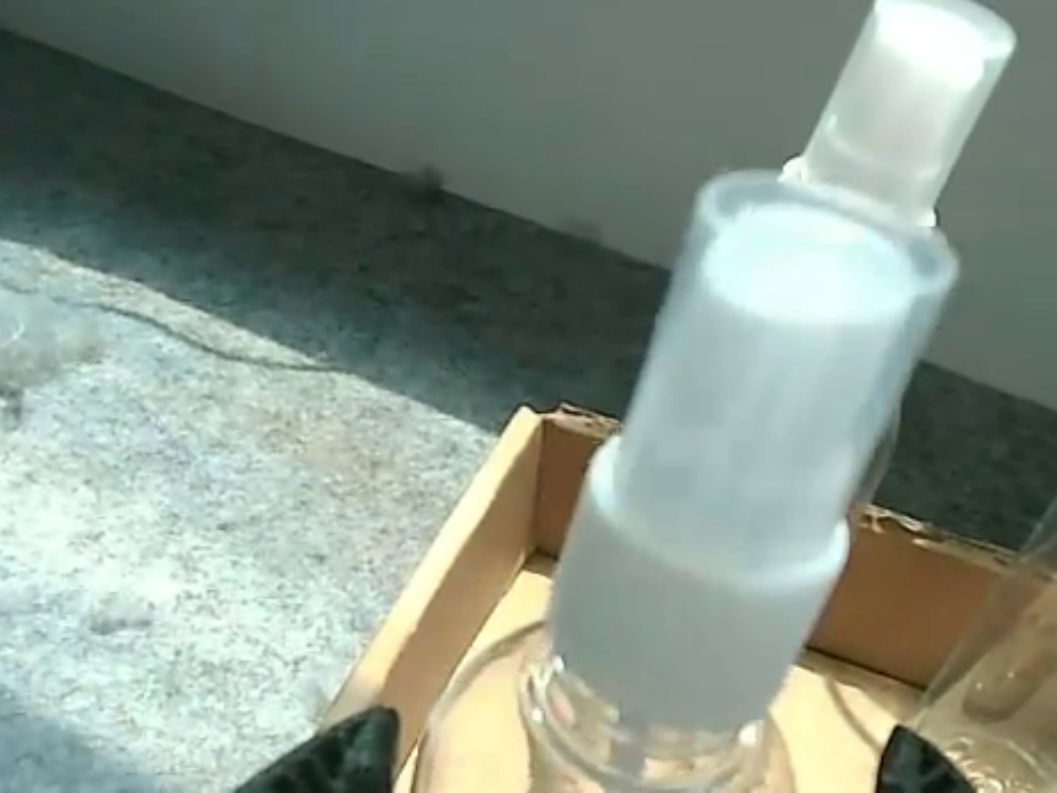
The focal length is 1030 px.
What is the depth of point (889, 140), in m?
0.130
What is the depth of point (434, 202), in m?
0.373
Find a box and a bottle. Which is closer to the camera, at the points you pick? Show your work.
Box: pixel (912, 593), depth ≈ 22.3 cm
Bottle: pixel (932, 51), depth ≈ 12.4 cm
Depths: 12.4 < 22.3
Closer to the camera: bottle
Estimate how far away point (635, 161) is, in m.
0.344
